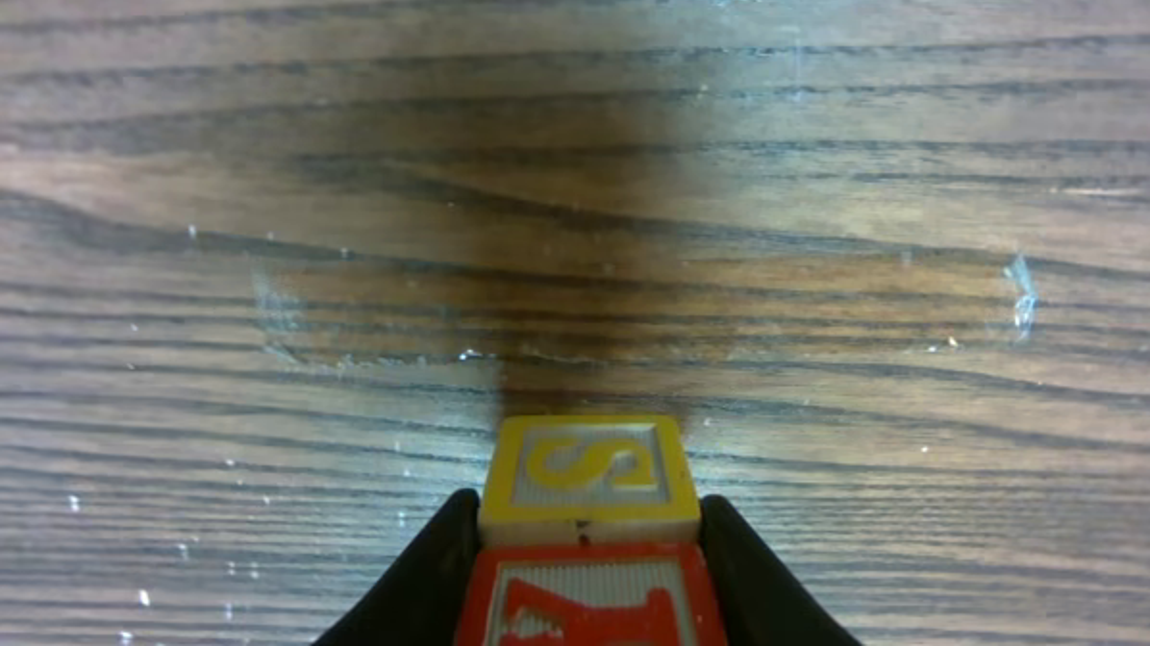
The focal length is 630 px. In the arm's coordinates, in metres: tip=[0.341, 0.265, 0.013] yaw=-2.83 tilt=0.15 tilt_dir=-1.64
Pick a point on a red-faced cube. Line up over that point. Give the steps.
Red-faced cube: pixel (552, 595)
Going straight down, the gripper lands at: (608, 526)
Offset right in the image ≈ -0.008 m
Offset up in the image ≈ 0.006 m (measured in the arm's xy plane; from this camera angle, the point appears below the landing spot)
Image right, in the arm's axes = (cos(yaw), sin(yaw)) = (cos(-2.83), sin(-2.83)) = (-0.952, -0.307)
Image up, in the arm's axes = (-sin(yaw), cos(yaw)) = (0.307, -0.952)
Move = offset right × image right + offset up × image up = -0.008 × (-0.952, -0.307) + 0.006 × (0.307, -0.952) = (0.009, -0.003) m
New position = tip + move = (0.341, 0.265) + (0.009, -0.003) = (0.350, 0.262) m
Distance to move = √(0.009² + (-0.003)²) = 0.009 m
Already lined up (within 0.02 m)? 0.009 < 0.02, so yes
